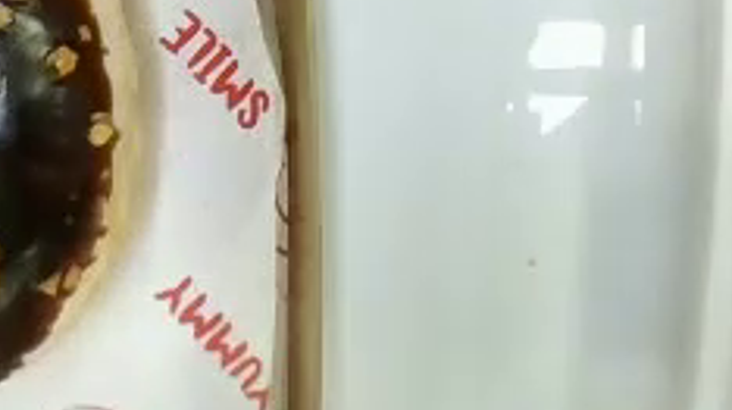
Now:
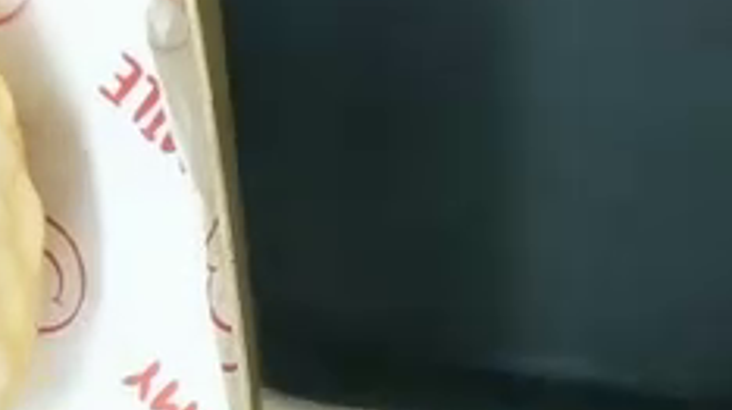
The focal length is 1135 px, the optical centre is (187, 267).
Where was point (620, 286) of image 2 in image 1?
out of view
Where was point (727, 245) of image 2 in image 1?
out of view
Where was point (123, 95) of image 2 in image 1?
moved
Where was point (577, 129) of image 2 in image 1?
out of view
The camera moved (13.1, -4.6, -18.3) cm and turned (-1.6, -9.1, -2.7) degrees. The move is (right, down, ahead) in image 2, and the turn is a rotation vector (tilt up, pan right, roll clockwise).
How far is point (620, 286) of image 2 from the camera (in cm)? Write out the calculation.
In image 1: out of view, so can't triangulate
Depth: about 26.1 cm
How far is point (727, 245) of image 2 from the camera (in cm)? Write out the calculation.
In image 1: out of view, so can't triangulate
Depth: about 24.8 cm
